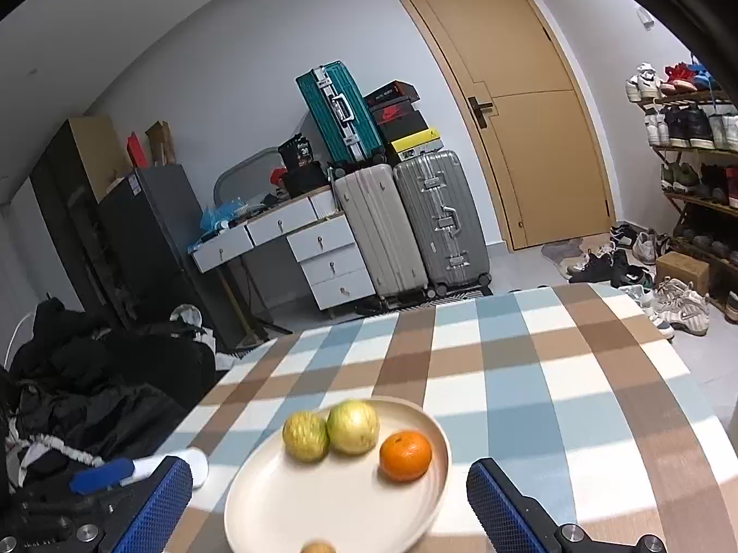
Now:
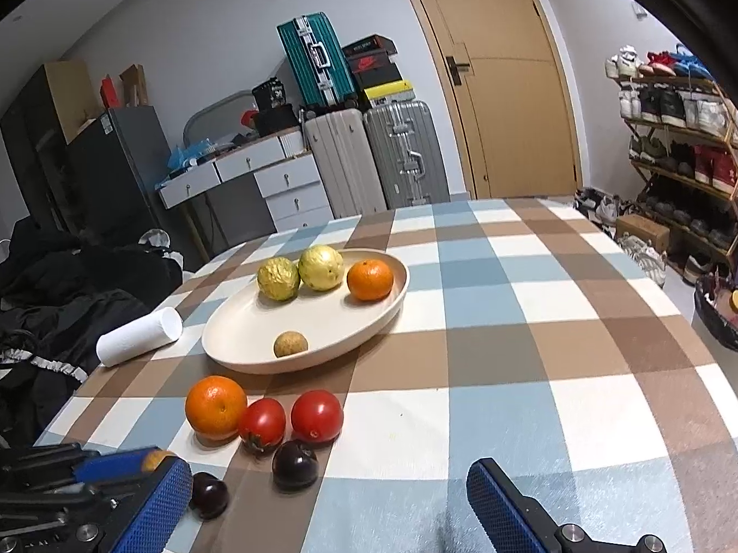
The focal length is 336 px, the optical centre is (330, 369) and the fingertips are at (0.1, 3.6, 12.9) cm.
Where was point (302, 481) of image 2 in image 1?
out of view
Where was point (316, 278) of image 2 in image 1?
[347, 445]
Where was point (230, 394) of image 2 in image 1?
out of view
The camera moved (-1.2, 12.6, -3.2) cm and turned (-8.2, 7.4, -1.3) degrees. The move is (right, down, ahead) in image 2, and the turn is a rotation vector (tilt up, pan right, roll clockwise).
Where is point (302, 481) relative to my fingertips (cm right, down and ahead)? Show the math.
In image 1: out of view, so can't triangulate
Estimated depth ≈ 18.1 cm
Right of the camera ≈ -1.5 cm
Down from the camera ≈ 6.3 cm
Offset = (right, down, depth) - fingertips = (-1.5, 6.3, 18.1) - (0.1, 3.6, 12.9) = (-1.6, 2.7, 5.2) cm
Between the fingers? no
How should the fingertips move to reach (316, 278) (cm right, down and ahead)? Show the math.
In image 1: (347, 445)
Lens distortion: small
Without the rotation = (347, 445) rotated by (8.2, -7.4, 1.3) degrees = (302, 396)
Shift in y = 396 - 278 = 118 px
Pixels from centre = 396 - 369 = 27 px
Depth = (focal length * move down - pixels from centre * move ahead) / shift = (336 * 12.6 - 27 * (-3.2)) / 118 = (4233.6 - (-86.4)) / 118 = 4320 / 118 = 36.6 cm
Right of the camera ≈ -1.5 cm
Down from the camera ≈ -10.2 cm
Offset = (right, down, depth) - fingertips = (-1.5, -10.2, 36.6) - (0.1, 3.6, 12.9) = (-1.6, -13.8, 23.7) cm
Between the fingers? no
